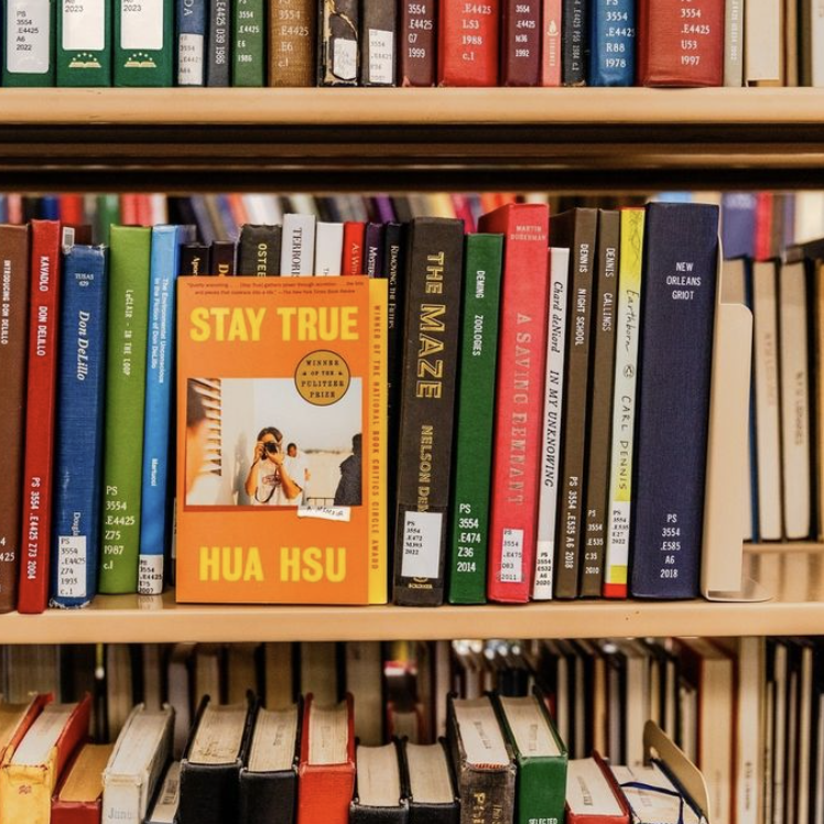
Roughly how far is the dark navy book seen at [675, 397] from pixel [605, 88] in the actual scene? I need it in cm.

About 19.3 centimetres.

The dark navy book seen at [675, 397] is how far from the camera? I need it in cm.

About 73.3 centimetres.

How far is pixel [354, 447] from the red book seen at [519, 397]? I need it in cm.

About 10.6 centimetres.

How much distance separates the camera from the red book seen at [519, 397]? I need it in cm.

About 73.1 centimetres.

